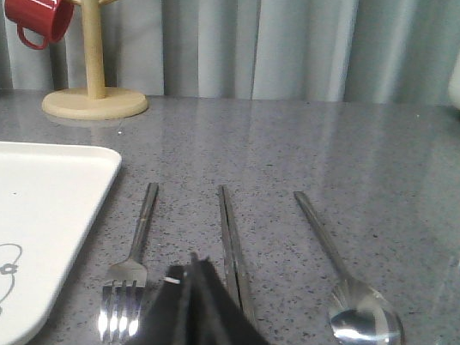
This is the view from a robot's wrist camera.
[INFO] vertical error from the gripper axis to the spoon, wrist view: down by 0.077 meters
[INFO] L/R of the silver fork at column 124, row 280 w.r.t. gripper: left
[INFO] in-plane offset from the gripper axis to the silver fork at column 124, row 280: left by 0.038 meters; down by 0.066 meters
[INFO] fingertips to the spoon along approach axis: 0.086 meters
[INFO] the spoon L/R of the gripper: right
